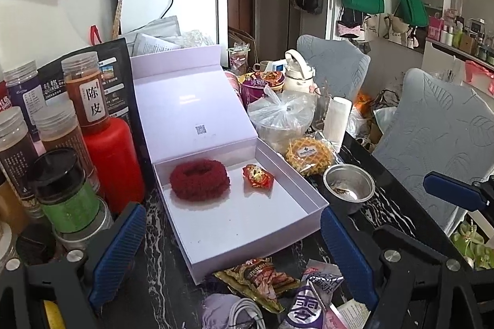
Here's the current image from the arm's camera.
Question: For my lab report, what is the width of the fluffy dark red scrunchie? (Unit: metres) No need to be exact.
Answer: approximately 0.10 m

